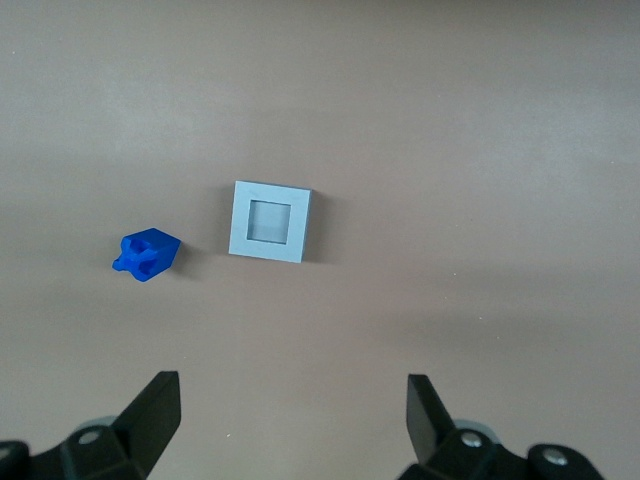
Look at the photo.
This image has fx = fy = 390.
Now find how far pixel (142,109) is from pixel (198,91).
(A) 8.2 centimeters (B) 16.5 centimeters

(A)

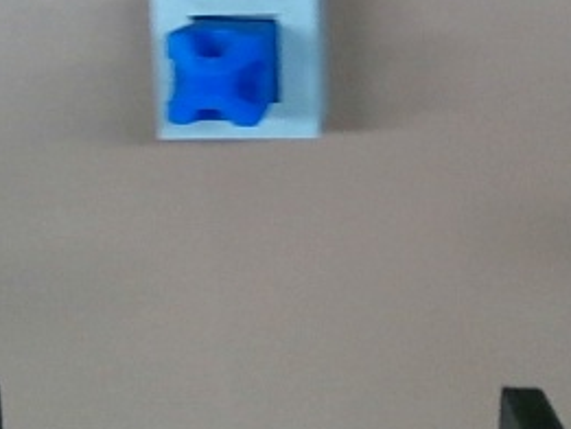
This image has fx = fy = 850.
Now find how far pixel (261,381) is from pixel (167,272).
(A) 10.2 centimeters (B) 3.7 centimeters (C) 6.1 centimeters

(A)

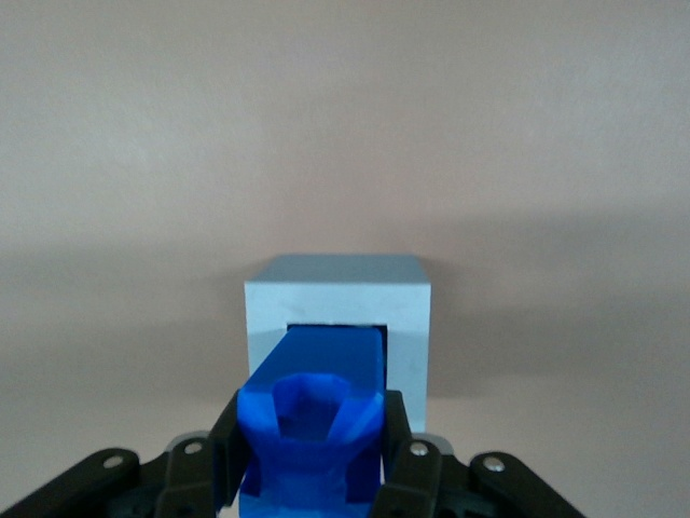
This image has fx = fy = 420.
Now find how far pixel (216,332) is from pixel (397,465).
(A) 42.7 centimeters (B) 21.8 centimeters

(B)

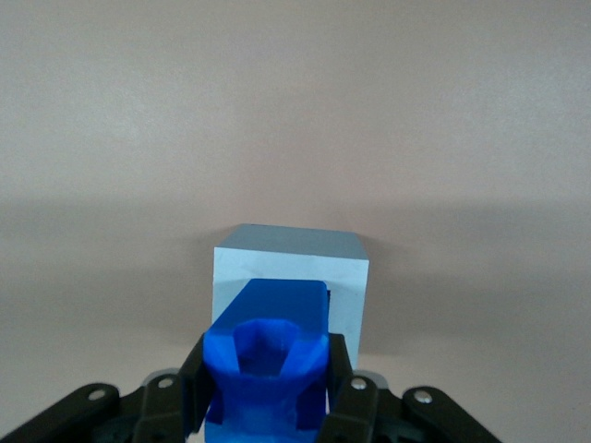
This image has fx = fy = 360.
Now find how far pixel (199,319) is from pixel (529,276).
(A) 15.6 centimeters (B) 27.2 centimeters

(B)

